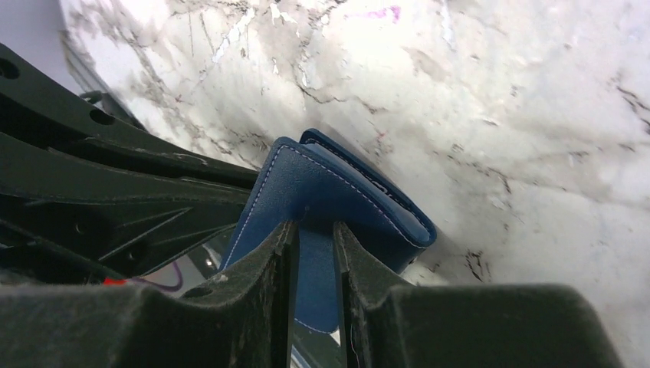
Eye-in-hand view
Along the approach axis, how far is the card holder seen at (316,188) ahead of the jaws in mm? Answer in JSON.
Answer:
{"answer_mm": 9}
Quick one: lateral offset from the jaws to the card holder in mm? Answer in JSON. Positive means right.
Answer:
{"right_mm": 1}
